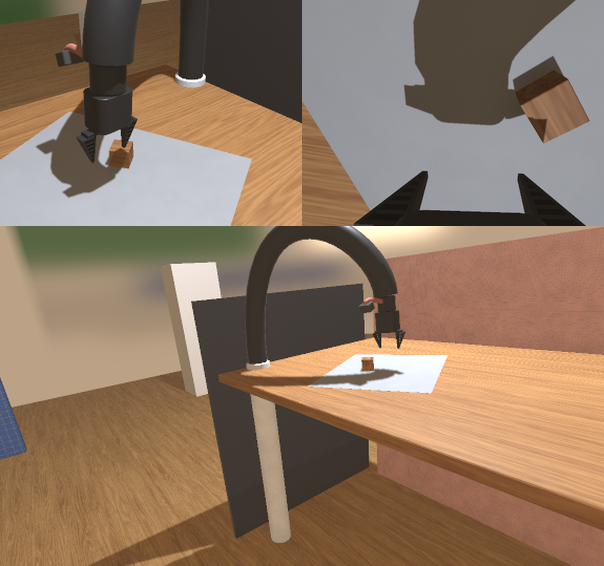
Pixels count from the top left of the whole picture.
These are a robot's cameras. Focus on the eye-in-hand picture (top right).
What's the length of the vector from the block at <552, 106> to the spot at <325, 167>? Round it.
The vector from the block at <552, 106> to the spot at <325, 167> has a length of 0.25 metres.
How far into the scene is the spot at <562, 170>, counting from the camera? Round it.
Along the camera's viewing axis, the spot at <562, 170> is 0.21 metres out.
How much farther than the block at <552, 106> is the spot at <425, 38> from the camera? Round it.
The extra depth of the spot at <425, 38> over the block at <552, 106> is 0.03 metres.
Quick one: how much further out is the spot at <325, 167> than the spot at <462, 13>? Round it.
The offset in depth of the spot at <325, 167> relative to the spot at <462, 13> is 0.08 metres.
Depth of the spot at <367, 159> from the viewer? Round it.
In this image, the depth of the spot at <367, 159> is roughly 0.24 metres.
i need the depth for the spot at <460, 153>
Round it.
The spot at <460, 153> is at a depth of 0.22 metres.
